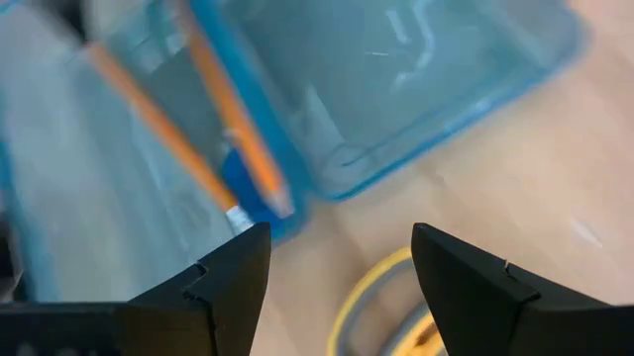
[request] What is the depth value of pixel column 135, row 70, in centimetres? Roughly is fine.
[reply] approx. 21 cm
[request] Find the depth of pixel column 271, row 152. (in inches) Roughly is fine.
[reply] approx. 7 in
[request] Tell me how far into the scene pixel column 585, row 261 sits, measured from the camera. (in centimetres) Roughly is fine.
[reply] approx. 12 cm
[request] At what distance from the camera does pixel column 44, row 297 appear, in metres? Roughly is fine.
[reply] approx. 0.21 m
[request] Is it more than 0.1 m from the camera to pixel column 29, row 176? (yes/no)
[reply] yes
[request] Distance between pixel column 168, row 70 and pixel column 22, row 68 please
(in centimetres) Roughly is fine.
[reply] approx. 15 cm
